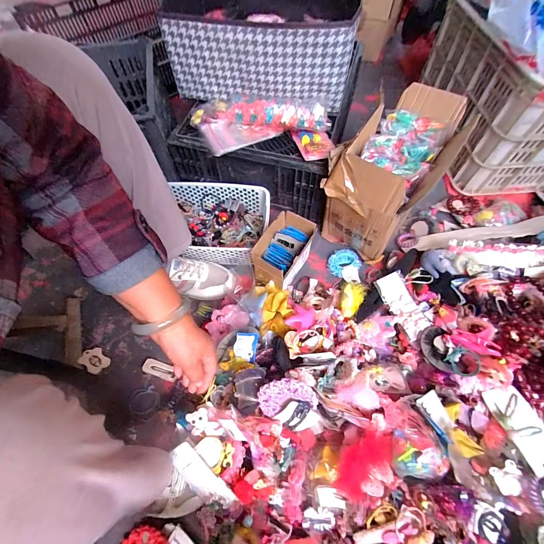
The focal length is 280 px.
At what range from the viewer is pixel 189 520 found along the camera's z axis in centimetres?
47.5

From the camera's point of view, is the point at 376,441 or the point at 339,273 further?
the point at 339,273

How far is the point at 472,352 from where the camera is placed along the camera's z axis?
0.542m

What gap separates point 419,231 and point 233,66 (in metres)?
0.603

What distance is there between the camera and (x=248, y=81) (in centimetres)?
66.3

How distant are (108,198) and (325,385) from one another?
44.3 cm

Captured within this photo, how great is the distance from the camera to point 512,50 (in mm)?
614

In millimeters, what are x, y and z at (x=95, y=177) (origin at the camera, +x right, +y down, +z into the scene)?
(-179, -95, 287)

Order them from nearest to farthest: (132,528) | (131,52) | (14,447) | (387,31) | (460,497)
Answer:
1. (14,447)
2. (460,497)
3. (132,528)
4. (131,52)
5. (387,31)

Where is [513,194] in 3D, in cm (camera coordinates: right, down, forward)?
(68.7, -22.1, 80.6)

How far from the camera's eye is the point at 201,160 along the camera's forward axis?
710 millimetres

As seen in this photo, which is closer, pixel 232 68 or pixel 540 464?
pixel 540 464

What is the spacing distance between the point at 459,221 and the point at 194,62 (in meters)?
0.765

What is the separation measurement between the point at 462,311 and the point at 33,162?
0.736m

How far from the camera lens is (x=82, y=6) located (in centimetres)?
106.2

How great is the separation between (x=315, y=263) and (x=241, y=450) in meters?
0.437

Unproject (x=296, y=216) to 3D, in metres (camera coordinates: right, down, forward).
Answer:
(0.055, -0.123, 0.635)

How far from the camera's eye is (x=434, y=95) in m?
0.642

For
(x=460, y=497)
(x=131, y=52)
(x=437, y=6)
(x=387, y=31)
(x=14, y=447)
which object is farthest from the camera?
(x=387, y=31)

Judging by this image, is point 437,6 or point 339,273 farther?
point 437,6

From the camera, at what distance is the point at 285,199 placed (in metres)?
0.746

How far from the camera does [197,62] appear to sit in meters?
0.644

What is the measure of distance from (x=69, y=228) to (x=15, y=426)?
18.5cm
